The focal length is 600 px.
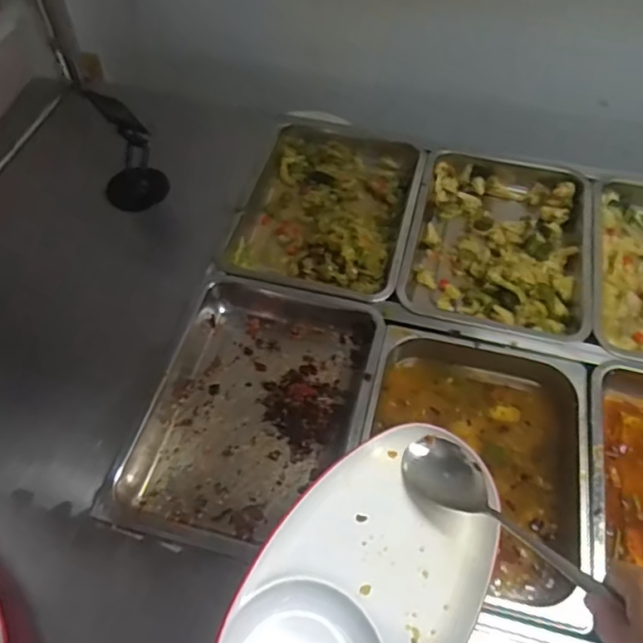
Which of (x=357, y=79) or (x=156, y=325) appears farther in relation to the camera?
(x=357, y=79)

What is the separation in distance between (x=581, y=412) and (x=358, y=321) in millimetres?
306

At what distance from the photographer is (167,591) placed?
620 millimetres

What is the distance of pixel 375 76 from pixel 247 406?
1.492 metres

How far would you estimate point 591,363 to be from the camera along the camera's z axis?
2.508 ft

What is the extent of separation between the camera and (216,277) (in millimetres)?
851

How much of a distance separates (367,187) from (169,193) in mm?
321

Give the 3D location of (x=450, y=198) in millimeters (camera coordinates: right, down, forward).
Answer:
(209, -198, 974)

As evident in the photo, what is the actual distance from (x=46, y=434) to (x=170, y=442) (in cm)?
14.4

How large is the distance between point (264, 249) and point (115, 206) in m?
0.249

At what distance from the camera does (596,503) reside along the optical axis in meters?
0.660

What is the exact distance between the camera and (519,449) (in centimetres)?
74.4

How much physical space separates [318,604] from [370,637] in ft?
0.156

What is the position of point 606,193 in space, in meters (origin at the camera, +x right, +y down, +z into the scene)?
(0.459, -0.207, 0.970)

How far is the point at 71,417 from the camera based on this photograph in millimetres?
723

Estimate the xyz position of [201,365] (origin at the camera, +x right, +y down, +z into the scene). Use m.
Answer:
(-0.162, 0.060, 0.809)

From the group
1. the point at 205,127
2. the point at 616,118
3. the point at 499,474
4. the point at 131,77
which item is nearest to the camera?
the point at 499,474

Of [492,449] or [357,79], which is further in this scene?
[357,79]

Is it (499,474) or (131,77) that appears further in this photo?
(131,77)

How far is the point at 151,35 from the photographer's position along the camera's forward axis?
1.663 meters

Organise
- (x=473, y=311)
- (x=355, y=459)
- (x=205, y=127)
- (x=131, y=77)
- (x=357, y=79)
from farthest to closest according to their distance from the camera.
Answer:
(x=357, y=79) > (x=131, y=77) > (x=205, y=127) > (x=473, y=311) > (x=355, y=459)

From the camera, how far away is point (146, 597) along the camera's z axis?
2.018 feet

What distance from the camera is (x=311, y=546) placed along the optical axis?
51.9 cm
